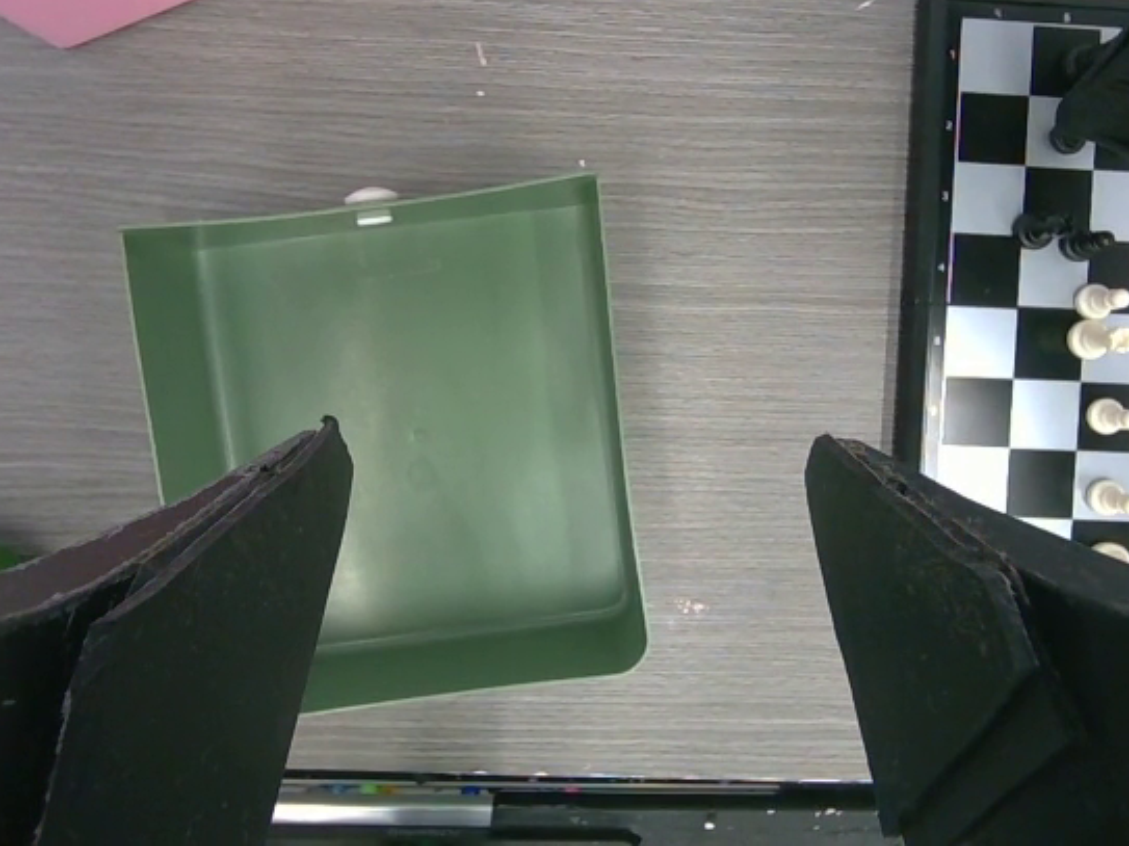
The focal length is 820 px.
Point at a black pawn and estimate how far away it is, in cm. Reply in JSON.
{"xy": [1082, 244], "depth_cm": 35.7}
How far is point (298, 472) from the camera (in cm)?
12.0
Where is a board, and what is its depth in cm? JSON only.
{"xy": [994, 398], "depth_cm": 36.7}
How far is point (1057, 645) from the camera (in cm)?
7.1
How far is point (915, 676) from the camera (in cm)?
10.1
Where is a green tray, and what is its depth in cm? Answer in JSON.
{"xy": [439, 325], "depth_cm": 37.2}
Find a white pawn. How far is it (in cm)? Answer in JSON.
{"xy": [1094, 300], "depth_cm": 35.9}
